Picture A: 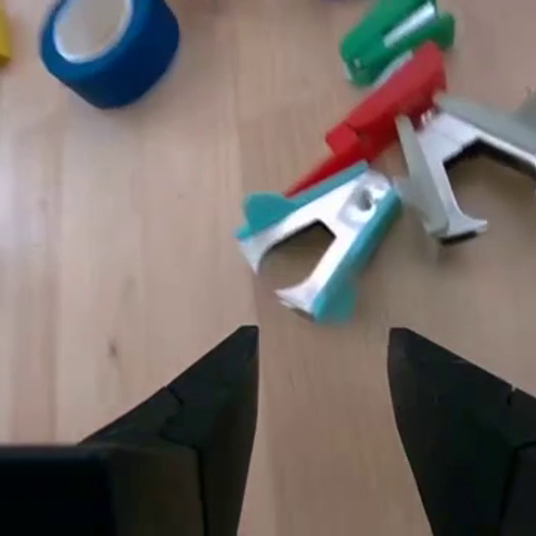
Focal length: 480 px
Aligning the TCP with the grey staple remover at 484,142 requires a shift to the right.
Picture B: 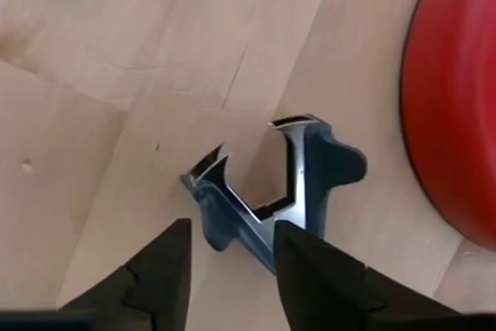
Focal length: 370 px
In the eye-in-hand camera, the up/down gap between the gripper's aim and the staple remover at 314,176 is 1.1 centimeters up.
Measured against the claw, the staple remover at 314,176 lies right.
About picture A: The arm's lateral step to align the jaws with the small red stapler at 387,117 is 2.4 centimeters right.
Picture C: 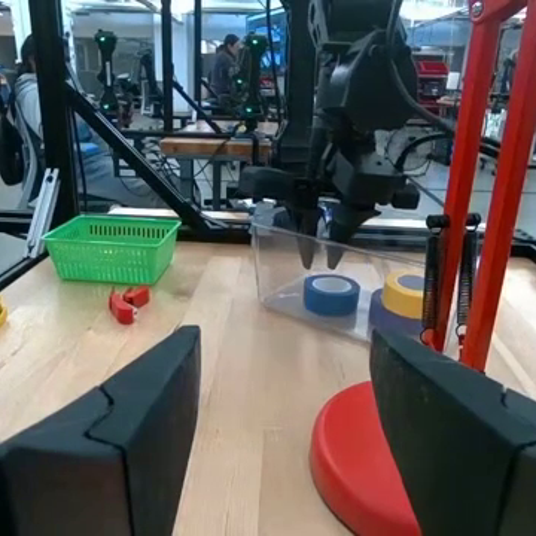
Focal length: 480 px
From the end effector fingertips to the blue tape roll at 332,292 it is 38.6 centimeters.
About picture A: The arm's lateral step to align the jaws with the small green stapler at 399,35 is 3.0 centimeters right.
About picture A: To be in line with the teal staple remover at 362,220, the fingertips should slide 1.4 centimeters right.
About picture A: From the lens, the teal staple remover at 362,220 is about 15.1 centimeters away.
